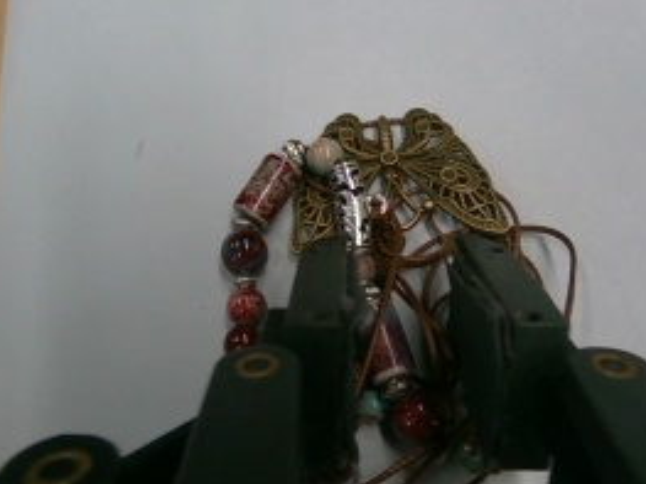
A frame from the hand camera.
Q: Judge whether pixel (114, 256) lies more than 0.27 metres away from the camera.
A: no
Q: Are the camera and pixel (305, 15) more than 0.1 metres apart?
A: yes
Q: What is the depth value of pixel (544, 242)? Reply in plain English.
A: The camera's distance to pixel (544, 242) comes out to 0.117 metres.
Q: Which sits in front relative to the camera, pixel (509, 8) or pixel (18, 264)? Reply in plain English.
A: Depth-wise, of pixel (509, 8) and pixel (18, 264), the nearer is pixel (18, 264).
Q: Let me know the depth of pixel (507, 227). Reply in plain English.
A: From where the picture was taken, pixel (507, 227) is about 0.115 metres away.
